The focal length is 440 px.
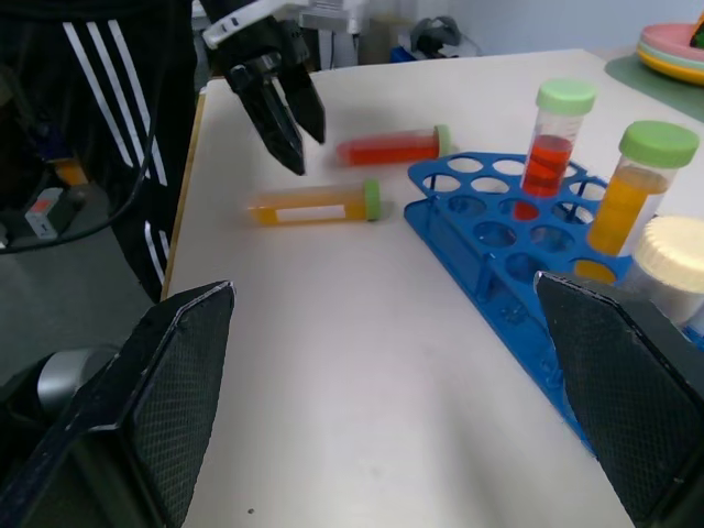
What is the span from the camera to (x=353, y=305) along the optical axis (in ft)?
0.97

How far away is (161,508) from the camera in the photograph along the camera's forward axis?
0.206ft

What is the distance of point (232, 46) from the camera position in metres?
0.28

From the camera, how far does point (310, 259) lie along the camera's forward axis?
0.33m

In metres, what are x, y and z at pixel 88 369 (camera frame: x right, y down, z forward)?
(-0.234, 0.096, 0.387)

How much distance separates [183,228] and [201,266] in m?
0.06

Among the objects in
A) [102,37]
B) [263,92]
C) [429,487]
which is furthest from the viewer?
[102,37]

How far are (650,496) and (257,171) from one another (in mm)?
417

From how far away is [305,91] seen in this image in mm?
350

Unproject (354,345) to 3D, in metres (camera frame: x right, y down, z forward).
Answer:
(0.005, 0.052, 0.271)

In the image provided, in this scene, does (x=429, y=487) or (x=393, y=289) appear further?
(x=393, y=289)

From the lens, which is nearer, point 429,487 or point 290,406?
point 429,487

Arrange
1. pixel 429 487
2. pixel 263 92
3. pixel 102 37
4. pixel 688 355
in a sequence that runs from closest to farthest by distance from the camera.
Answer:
pixel 688 355 < pixel 429 487 < pixel 263 92 < pixel 102 37

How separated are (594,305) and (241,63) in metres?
0.28

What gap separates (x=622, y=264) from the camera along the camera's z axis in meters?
0.26

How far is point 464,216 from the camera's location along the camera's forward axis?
12.51 inches

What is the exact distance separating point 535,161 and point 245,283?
0.22m

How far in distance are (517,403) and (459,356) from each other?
41 millimetres

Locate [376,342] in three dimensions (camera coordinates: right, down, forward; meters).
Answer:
(0.019, 0.050, 0.273)

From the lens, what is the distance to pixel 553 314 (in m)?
0.09

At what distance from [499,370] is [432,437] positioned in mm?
61

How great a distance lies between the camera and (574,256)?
261 mm

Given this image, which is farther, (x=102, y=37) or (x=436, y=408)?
(x=102, y=37)
